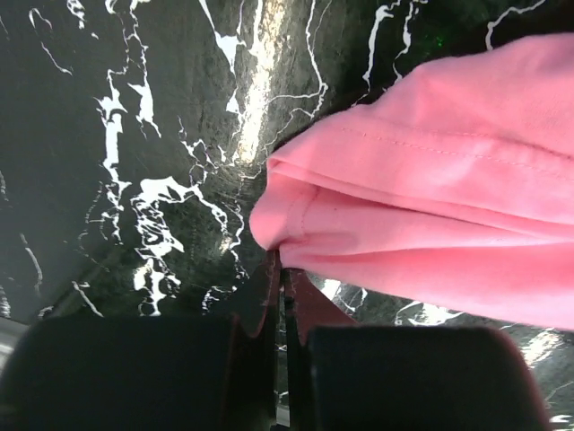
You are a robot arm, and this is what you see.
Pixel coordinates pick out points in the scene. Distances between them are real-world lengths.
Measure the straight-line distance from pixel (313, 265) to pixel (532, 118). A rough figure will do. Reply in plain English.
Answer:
I get 8 cm.
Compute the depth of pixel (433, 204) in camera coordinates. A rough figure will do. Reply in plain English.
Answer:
12 cm, roughly.
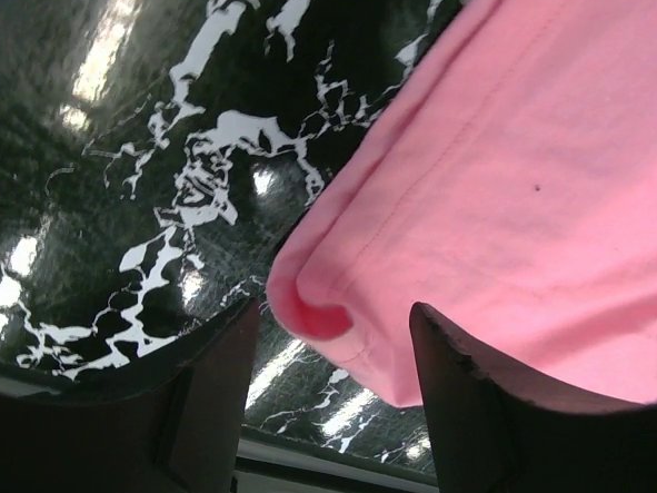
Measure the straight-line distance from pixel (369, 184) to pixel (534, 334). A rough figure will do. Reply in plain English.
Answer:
I get 13 cm.
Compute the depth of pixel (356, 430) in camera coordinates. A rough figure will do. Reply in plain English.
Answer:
26 cm, roughly.
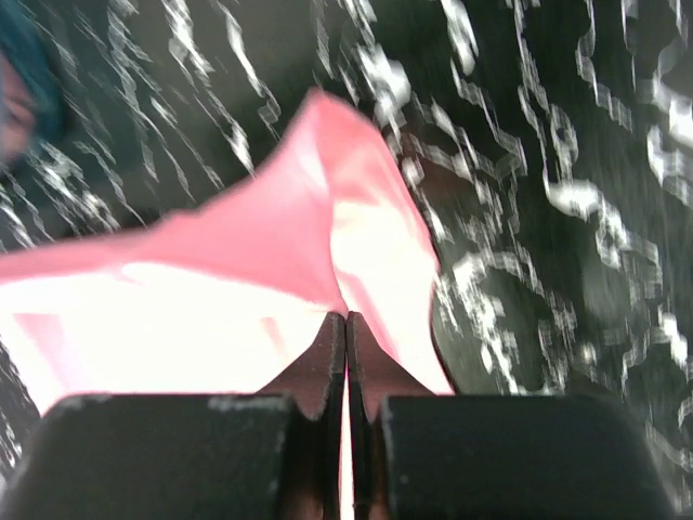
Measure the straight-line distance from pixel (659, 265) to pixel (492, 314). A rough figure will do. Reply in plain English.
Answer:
I get 10 cm.
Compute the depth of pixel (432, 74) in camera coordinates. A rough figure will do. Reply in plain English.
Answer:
26 cm, roughly.
